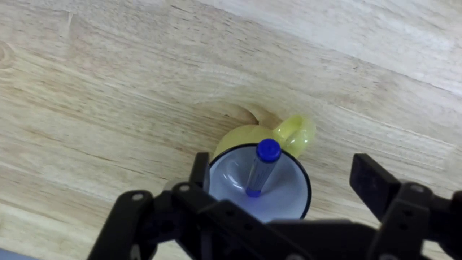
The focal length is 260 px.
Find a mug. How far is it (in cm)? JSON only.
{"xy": [281, 203], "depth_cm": 26.8}
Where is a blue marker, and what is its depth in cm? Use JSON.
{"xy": [268, 147], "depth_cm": 19.3}
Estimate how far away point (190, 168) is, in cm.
31.8
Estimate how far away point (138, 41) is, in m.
0.279
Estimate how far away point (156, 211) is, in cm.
10.9
